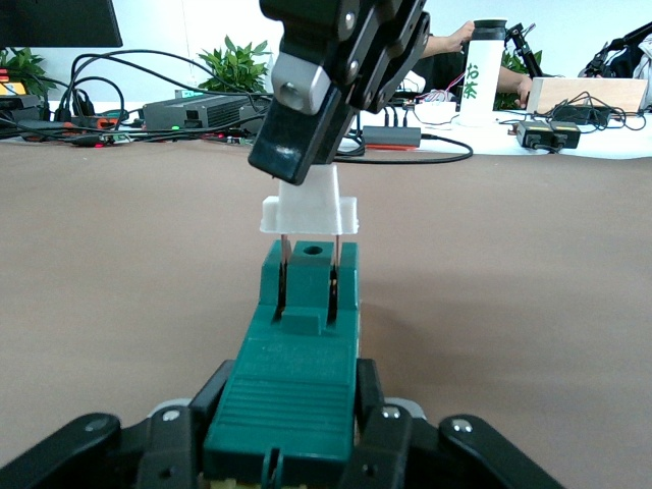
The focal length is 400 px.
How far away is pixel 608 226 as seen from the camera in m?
0.339

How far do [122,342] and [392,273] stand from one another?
164 mm

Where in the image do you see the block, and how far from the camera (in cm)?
(295, 378), 13.5 cm

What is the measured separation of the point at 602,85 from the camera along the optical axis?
1.025 meters

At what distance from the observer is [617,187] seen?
1.444 ft

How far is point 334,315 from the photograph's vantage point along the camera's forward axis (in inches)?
6.55

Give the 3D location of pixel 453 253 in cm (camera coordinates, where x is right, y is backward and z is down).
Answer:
(9.2, -29.1, 0.3)

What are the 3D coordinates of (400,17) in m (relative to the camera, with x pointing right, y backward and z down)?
(0.029, -0.156, -0.092)

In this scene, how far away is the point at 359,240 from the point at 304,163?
0.552 feet

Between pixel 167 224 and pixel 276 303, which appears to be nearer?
pixel 276 303

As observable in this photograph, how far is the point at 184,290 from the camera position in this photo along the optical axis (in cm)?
24.2

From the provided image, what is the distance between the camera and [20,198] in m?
0.396

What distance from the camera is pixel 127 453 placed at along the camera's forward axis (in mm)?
106

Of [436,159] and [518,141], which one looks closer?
[436,159]

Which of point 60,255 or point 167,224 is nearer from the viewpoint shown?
point 60,255

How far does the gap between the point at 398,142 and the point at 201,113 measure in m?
0.341

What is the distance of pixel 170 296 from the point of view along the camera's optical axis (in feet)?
0.775

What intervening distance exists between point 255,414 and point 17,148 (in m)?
0.693
